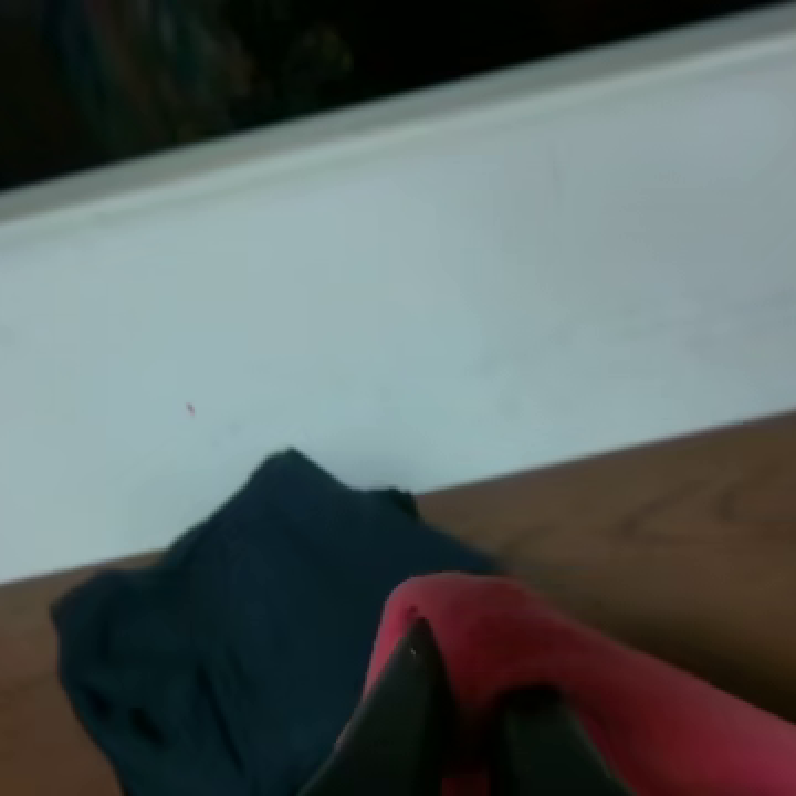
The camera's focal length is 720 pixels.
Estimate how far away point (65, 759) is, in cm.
59.6
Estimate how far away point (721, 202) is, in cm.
58.9
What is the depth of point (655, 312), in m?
0.648
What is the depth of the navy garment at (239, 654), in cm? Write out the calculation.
Actual size ≈ 26.9 cm
Edges: (103, 746), (427, 528)
Size in the image = √((427 - 103)² + (746 - 528)²) = 391 px
Distance from the camera = focal length × actual size / size in the image = 720 × 26.9 / 391 = 49.5 cm
